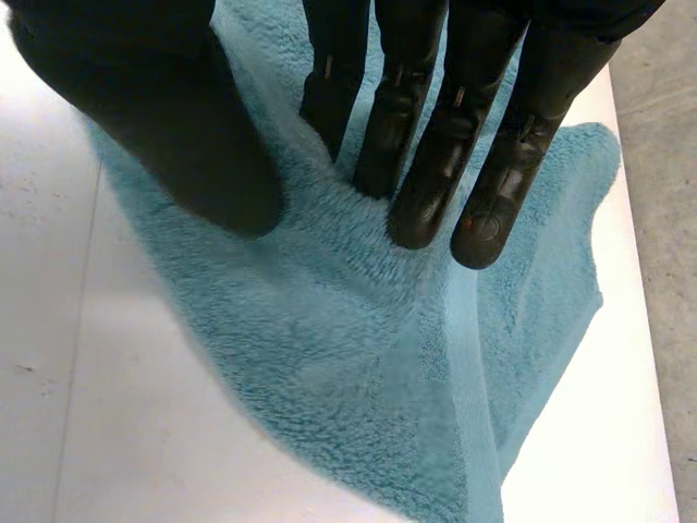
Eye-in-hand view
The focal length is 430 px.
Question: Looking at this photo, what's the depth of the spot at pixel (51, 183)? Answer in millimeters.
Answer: It's about 118mm away.

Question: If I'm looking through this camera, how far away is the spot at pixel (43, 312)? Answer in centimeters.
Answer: It's roughly 11.2cm from the lens.

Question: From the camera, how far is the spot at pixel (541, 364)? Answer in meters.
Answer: That's 0.262m.

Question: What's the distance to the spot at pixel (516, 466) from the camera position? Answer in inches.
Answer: It's roughly 9.4in from the lens.

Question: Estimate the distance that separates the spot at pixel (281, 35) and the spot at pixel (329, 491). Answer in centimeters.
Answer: About 17.6cm, straight-line.

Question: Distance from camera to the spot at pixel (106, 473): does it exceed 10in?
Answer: no

